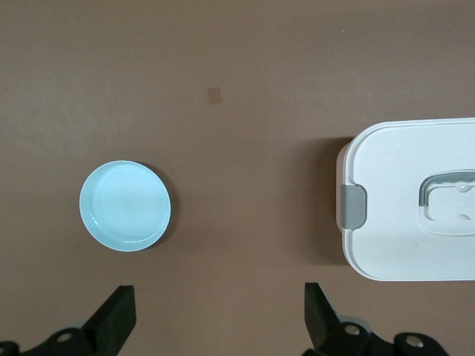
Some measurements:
To aim the arm at the box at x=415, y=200, jog it 0.260 m to the right and 0.013 m up.
